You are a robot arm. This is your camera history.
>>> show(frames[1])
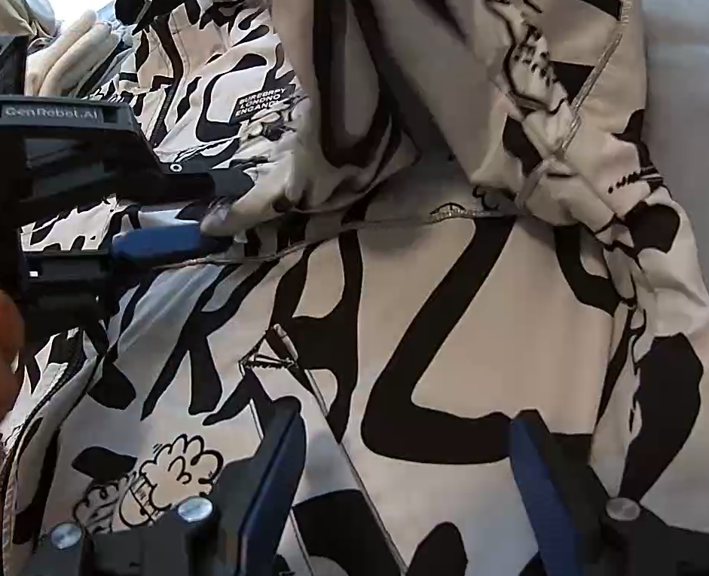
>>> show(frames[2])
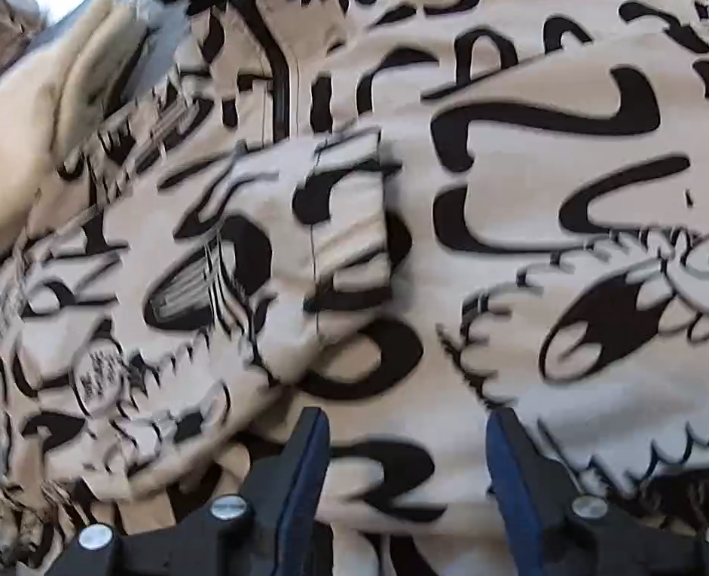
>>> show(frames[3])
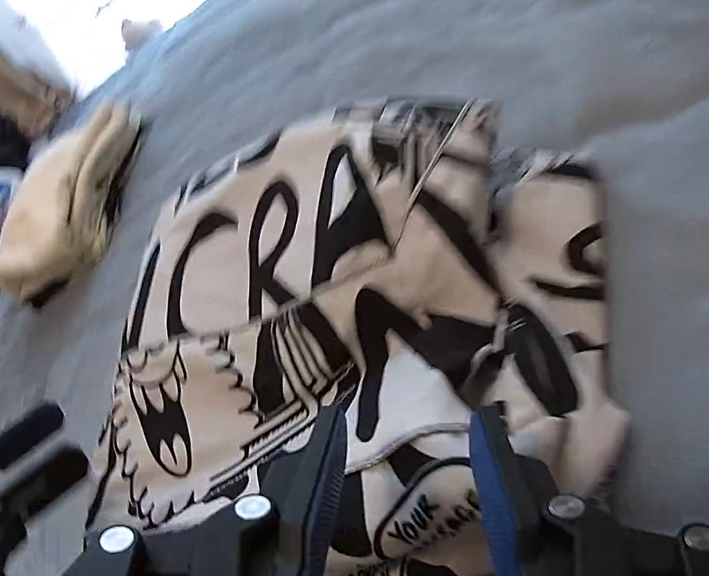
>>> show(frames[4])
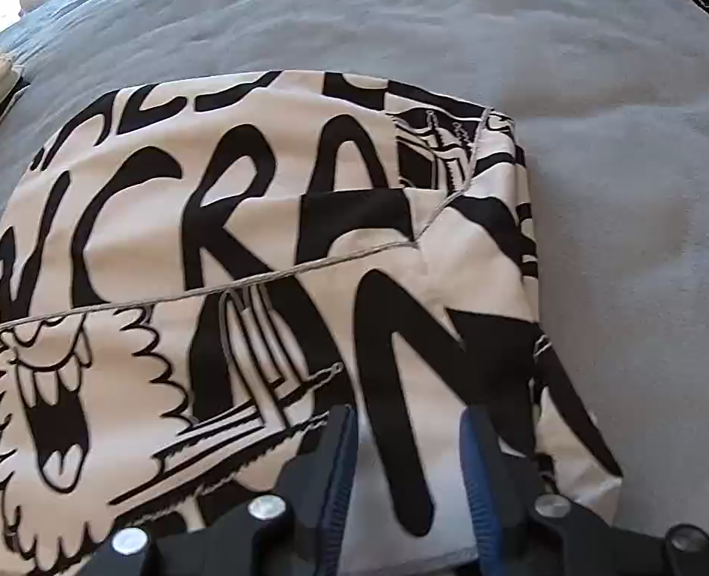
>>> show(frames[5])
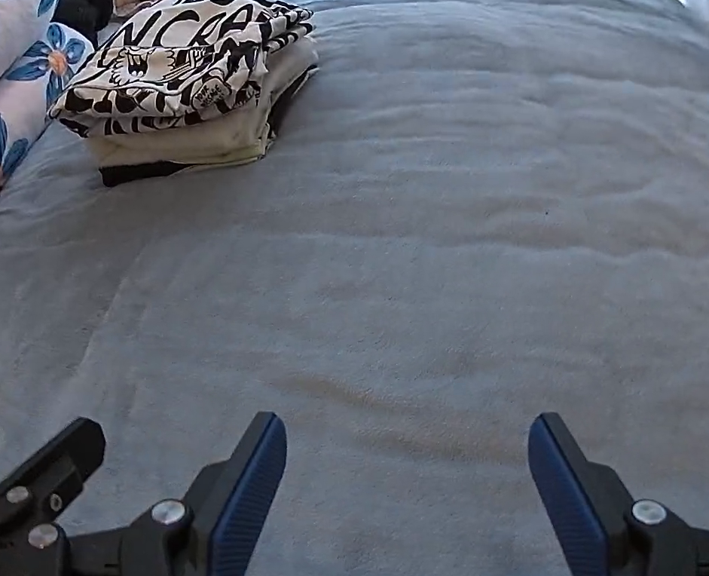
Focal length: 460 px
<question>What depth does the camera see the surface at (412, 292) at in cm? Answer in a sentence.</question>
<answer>Measured from the camera, the surface at (412, 292) is 27.9 cm away.</answer>
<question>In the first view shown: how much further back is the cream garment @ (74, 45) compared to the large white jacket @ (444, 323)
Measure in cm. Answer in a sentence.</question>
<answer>The extra depth of the cream garment @ (74, 45) over the large white jacket @ (444, 323) is 32.5 cm.</answer>
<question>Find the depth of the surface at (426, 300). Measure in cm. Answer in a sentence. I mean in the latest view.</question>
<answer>The distance from the camera to the surface at (426, 300) is 27.3 cm.</answer>
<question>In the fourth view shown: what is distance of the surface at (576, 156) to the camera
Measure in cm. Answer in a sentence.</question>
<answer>The distance between the lens and the surface at (576, 156) is 19.4 cm.</answer>
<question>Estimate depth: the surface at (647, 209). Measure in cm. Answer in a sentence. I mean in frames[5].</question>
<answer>The estimated depth of the surface at (647, 209) from the camera is 27.9 cm.</answer>
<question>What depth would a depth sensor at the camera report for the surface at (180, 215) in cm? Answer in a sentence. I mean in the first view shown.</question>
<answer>The picture puts the surface at (180, 215) at a depth of 23.2 cm.</answer>
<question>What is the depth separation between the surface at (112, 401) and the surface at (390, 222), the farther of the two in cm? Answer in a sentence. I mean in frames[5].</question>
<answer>The distance from the camera to the surface at (390, 222) minus the distance to the surface at (112, 401) comes out to 5.2 cm.</answer>
